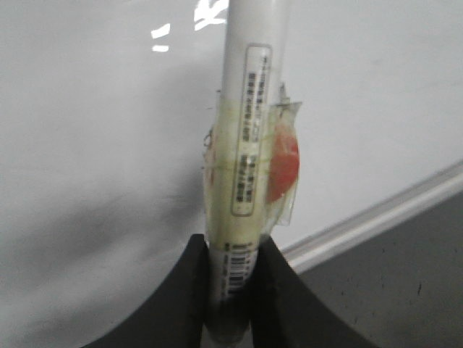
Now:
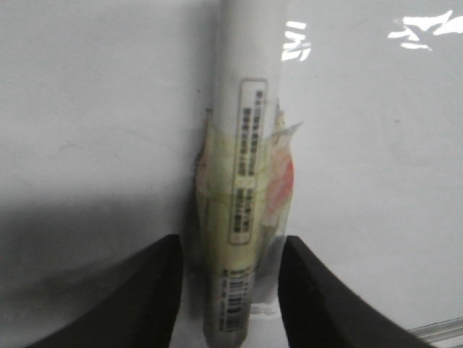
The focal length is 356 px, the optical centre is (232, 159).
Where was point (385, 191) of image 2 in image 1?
hidden
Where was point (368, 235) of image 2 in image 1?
hidden
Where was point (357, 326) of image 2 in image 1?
on the gripper
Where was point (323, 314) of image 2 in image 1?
on the gripper
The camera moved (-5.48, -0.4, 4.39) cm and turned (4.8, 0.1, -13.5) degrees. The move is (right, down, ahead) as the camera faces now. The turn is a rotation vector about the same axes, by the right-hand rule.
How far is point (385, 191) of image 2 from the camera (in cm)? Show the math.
In image 1: hidden, so can't triangulate
Depth by eye ≈ 12.5 cm
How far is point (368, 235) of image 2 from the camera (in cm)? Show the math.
In image 1: hidden, so can't triangulate
Depth by eye ≈ 13.1 cm
